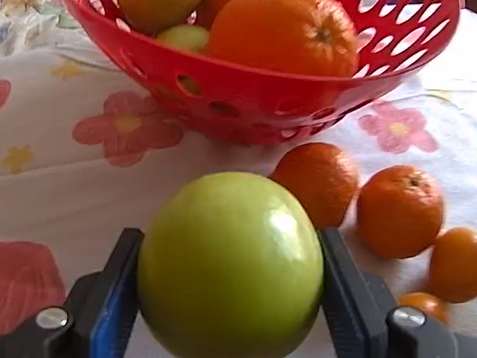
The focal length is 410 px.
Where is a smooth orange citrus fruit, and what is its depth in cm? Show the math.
Pixel: (317, 174)
Endpoints: (293, 149), (347, 207)
Size in pixels = sqrt((347 - 293)^2 + (207 - 149)^2) = 79 px
True size: about 3.7 cm
Depth = focal length * true size / size in pixels = 410 * 3.7 / 79 = 19.2 cm
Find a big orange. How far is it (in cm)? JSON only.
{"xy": [279, 26], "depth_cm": 18.4}
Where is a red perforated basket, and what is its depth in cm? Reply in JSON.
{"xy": [406, 23], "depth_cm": 25.2}
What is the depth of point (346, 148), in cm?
25.1
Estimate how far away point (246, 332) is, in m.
0.083
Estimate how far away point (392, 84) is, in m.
0.169
